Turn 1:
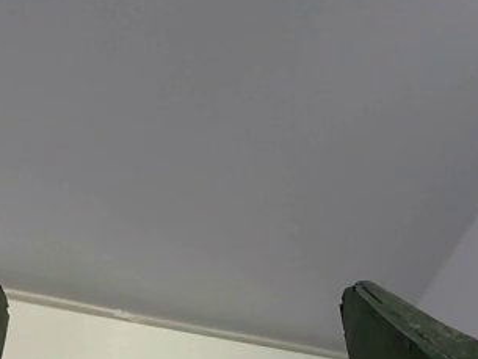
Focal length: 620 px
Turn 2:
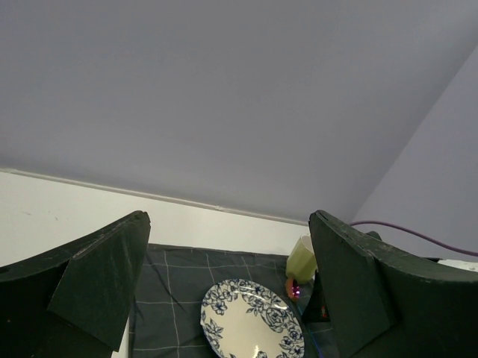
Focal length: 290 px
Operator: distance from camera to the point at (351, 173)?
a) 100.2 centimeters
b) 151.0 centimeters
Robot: a
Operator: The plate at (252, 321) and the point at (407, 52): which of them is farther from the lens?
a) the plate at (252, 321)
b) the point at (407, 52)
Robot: b
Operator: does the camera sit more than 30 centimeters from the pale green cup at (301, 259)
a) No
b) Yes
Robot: b
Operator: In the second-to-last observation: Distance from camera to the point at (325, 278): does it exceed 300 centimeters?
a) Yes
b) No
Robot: b
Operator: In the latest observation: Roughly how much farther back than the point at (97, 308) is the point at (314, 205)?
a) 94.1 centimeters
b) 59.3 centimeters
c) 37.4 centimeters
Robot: a
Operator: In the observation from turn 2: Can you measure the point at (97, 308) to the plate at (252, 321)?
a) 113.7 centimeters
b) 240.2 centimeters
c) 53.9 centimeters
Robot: c
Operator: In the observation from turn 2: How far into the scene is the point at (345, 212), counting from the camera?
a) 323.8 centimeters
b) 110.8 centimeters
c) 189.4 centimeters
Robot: b
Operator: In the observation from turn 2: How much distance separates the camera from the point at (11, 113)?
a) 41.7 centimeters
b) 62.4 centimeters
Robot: b
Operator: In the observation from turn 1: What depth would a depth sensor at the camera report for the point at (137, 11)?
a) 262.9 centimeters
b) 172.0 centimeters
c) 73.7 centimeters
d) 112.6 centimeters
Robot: c
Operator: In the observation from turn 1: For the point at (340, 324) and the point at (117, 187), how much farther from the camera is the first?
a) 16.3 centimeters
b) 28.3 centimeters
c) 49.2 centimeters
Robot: b
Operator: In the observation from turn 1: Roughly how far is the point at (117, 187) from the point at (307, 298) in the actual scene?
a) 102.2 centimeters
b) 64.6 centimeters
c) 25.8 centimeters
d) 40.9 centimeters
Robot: d
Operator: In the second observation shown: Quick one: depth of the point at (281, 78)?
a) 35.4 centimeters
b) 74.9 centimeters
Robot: b
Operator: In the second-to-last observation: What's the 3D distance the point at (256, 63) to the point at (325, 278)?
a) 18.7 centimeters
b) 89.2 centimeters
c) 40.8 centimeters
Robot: c
